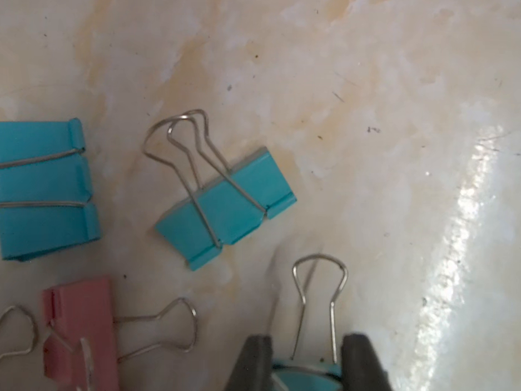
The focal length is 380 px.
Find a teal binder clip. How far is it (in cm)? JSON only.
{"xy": [225, 209], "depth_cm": 14.8}
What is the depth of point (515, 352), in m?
0.150
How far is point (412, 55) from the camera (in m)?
0.172
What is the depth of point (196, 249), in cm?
15.1
